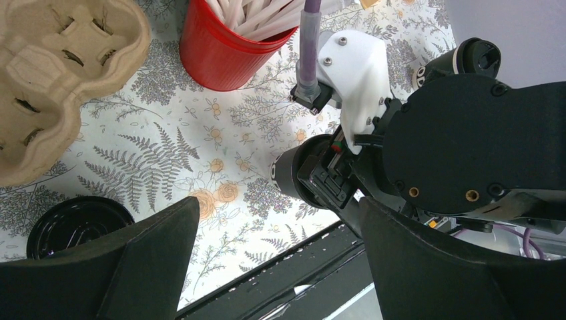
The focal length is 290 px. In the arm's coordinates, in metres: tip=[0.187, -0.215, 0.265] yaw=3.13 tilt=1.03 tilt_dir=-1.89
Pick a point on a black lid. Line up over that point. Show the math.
Black lid: pixel (87, 217)
Spot straight below the gripper: (196, 191)
Error right in the picture ~ -0.114 m
Error up in the picture ~ -0.024 m
Picture right, in the arm's axes = (cos(yaw), sin(yaw)) = (cos(3.13), sin(3.13)) = (-1.000, 0.012)
Picture up, in the arm's axes = (-sin(yaw), cos(yaw)) = (-0.012, -1.000)
Move = error right * picture right + error up * picture up = -0.114 * (-1.000, 0.012) + (-0.024) * (-0.012, -1.000) = (0.114, 0.023) m
Target = tip + move = (0.187, -0.215) + (0.114, 0.023) = (0.301, -0.192) m
Distance to move = sqrt(0.114**2 + 0.023**2) = 0.116 m
Lined up before the move (within 0.02 m)? 0.116 >= 0.02, so no
